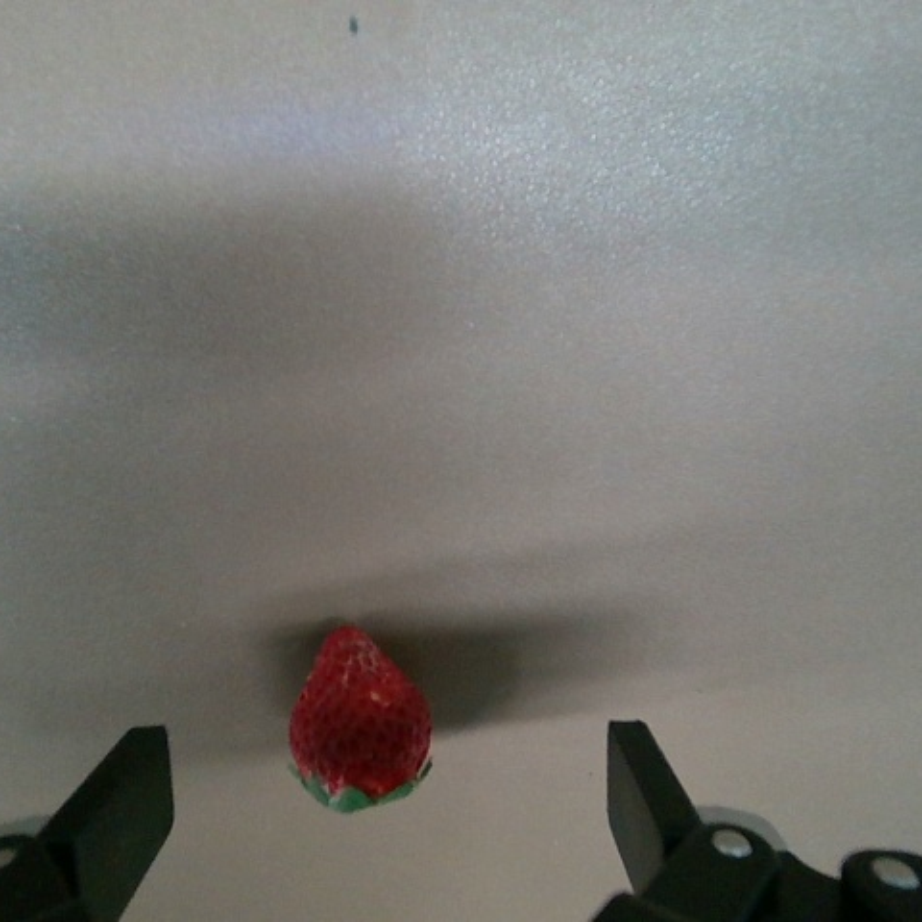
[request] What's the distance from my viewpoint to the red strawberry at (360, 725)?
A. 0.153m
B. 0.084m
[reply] A
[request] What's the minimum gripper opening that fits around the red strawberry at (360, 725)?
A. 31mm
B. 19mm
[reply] A
